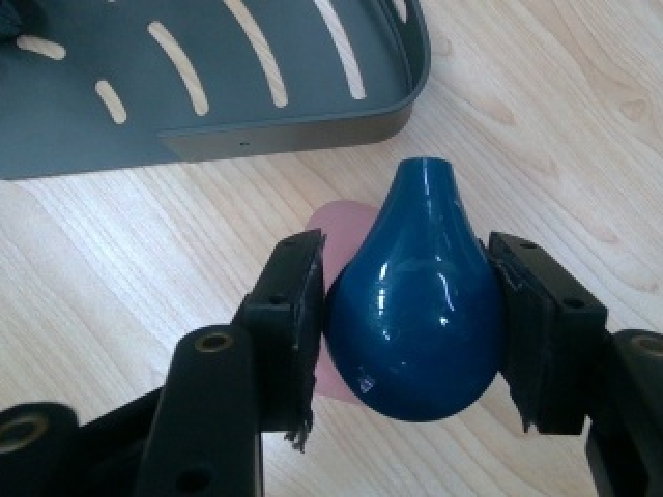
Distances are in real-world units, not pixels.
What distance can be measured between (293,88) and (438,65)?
0.256ft

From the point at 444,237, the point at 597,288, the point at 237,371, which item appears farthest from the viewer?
the point at 597,288

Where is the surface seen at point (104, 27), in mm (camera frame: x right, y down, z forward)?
(-115, -112, 235)

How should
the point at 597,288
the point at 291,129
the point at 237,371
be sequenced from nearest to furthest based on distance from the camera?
the point at 237,371 < the point at 291,129 < the point at 597,288

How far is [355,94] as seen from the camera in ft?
0.763

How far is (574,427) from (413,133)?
0.182m

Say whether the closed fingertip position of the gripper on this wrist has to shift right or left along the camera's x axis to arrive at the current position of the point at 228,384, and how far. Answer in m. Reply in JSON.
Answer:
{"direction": "left", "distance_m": 0.030}

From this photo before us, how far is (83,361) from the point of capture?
0.734 feet

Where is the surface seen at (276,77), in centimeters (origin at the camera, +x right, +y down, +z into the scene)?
(-2.8, -8.8, 23.3)

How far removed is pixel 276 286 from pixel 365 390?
3.0cm

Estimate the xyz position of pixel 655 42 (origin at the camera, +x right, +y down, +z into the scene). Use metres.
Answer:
(0.180, -0.115, 0.238)

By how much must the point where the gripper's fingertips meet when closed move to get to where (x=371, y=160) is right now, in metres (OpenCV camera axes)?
(0.005, -0.054, 0.121)

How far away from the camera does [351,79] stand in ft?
0.766

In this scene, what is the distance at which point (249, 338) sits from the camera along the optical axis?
0.238ft

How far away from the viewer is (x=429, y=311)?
0.086 meters

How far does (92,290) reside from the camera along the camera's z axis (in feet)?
0.742

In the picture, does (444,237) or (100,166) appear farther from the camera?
(100,166)

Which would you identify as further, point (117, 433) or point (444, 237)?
point (444, 237)

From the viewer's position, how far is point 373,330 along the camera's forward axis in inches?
3.48

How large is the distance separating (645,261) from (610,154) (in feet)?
0.199

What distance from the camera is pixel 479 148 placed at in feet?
0.764

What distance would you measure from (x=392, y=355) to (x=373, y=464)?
15.9cm

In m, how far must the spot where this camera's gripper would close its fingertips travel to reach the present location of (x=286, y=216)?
0.127

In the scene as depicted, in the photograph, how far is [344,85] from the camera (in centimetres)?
23.3

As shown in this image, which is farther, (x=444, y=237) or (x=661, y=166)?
(x=661, y=166)

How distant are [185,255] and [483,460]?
0.596 feet

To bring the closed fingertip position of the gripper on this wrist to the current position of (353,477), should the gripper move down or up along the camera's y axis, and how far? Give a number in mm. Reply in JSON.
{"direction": "down", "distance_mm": 105}
